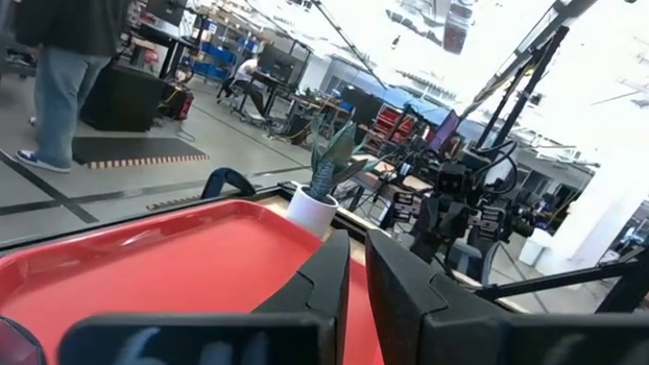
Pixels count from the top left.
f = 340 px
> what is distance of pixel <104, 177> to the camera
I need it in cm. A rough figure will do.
242 centimeters
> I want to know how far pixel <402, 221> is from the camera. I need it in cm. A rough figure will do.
61 centimeters
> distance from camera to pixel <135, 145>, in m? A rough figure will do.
3.20 meters
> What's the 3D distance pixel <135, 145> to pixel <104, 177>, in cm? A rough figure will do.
87 centimeters
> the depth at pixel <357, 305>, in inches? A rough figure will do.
20 inches
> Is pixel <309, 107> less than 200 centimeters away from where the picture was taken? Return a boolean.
false
